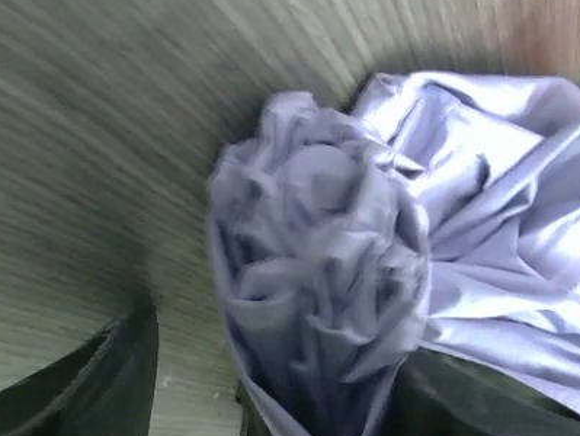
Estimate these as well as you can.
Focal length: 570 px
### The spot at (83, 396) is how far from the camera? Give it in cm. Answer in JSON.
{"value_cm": 9.6}

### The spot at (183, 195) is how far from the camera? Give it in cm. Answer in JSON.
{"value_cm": 13.5}

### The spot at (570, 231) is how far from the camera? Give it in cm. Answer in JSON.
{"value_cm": 19.3}

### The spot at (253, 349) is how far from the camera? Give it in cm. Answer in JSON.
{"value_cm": 11.8}

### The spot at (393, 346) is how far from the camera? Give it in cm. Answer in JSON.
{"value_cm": 10.9}

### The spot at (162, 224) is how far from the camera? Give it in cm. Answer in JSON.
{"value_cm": 13.5}

